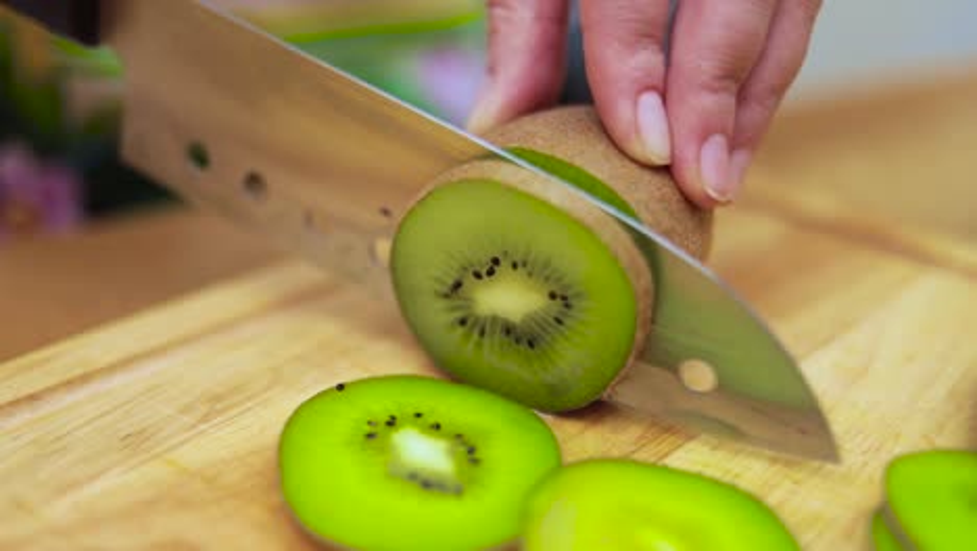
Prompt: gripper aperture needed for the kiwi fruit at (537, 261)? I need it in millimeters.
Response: 51 millimeters

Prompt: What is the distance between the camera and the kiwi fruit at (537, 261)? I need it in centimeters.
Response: 33 centimeters

